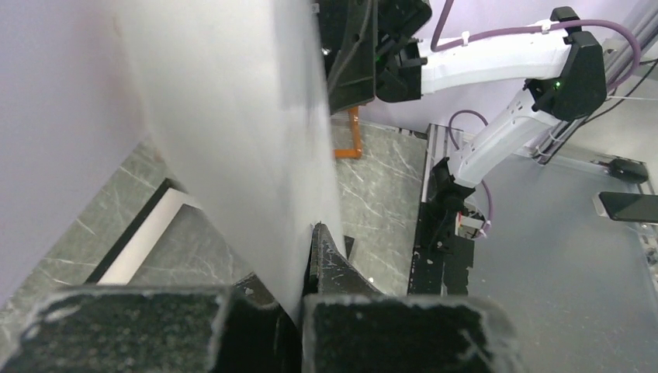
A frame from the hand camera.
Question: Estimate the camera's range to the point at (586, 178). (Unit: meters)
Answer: ~0.854m.

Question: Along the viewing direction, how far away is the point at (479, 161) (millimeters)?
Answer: ~580mm.

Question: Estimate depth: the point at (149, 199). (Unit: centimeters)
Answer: ~74.3cm.

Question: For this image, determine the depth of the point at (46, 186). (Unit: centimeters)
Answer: ~62.1cm.

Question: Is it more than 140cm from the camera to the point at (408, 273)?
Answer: Nope.

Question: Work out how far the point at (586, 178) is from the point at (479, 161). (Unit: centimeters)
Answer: ~48.7cm.

